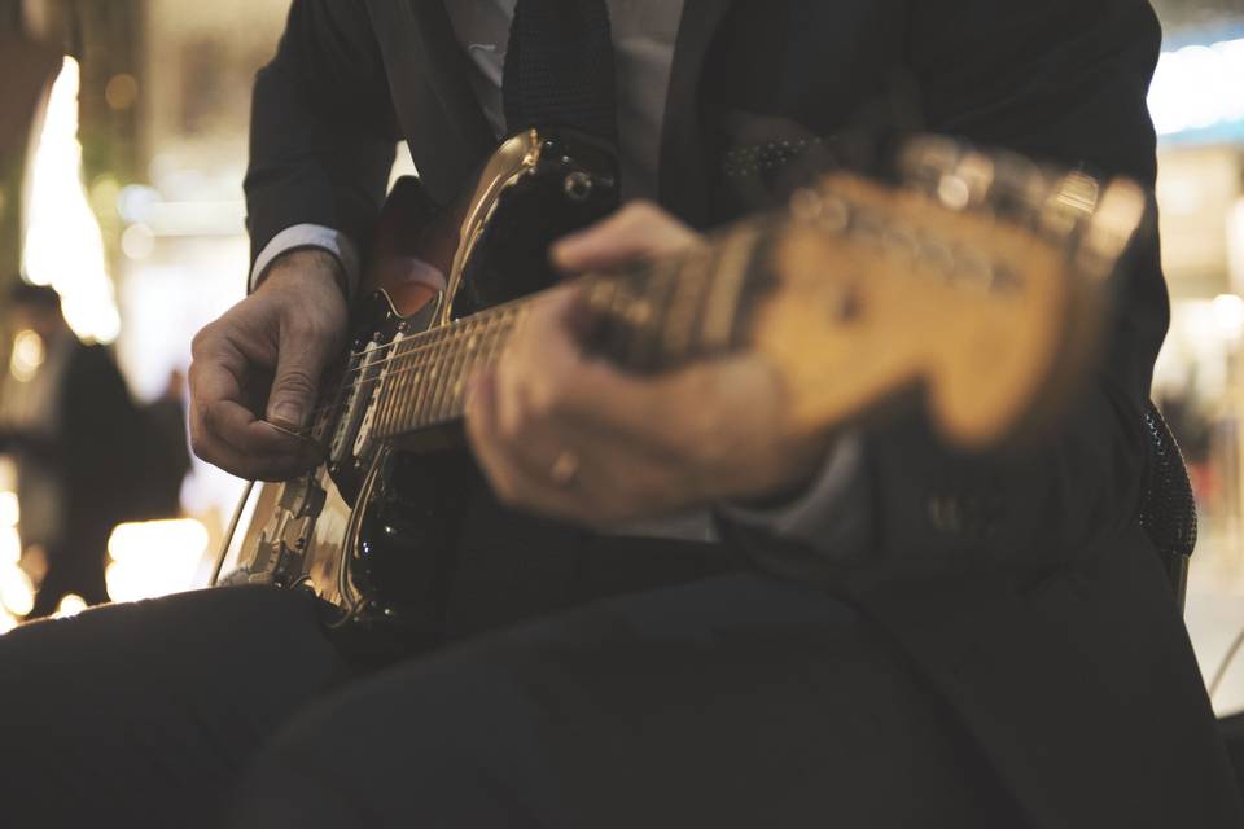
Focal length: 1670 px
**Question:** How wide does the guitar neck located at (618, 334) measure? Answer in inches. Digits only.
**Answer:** 1.7

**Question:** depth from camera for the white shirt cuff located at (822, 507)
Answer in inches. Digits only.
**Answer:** 32.6

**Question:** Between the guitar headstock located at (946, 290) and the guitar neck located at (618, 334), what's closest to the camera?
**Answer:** guitar headstock

